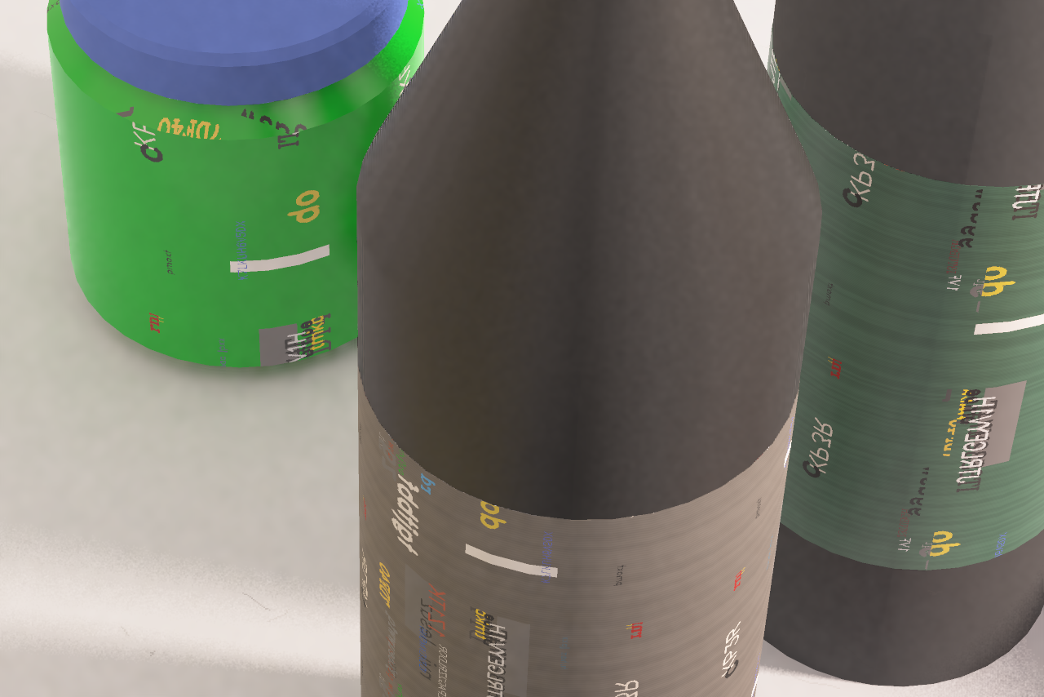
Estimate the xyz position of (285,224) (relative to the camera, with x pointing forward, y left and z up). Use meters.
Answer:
(0.698, 0.052, 0.028)

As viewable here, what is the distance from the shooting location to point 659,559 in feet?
1.722

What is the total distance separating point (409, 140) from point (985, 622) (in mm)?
230

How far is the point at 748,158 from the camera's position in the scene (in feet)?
1.594

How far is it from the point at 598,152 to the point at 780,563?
212 millimetres

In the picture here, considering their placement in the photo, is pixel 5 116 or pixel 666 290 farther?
pixel 5 116

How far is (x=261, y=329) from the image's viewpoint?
721mm

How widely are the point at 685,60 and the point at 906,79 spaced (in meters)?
0.096

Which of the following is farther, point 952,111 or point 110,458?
point 110,458

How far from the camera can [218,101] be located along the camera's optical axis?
0.673 m

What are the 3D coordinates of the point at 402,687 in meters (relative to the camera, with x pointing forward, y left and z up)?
(0.570, 0.022, -0.061)

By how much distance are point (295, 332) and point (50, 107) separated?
0.114 m

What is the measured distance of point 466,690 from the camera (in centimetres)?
55.5

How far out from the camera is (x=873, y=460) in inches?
24.76

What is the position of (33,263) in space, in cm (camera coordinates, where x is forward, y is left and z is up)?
(75.8, 11.8, 2.1)

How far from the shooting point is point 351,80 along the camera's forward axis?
0.685 meters

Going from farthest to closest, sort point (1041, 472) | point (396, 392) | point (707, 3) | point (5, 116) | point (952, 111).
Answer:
point (5, 116), point (1041, 472), point (952, 111), point (396, 392), point (707, 3)

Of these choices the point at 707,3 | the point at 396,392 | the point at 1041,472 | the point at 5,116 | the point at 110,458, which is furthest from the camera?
the point at 5,116

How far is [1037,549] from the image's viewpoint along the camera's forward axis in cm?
66.4

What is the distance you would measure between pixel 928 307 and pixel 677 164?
131 mm

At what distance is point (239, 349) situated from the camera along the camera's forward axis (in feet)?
2.378

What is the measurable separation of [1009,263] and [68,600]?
22.8 centimetres

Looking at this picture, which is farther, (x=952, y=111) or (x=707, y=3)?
(x=952, y=111)
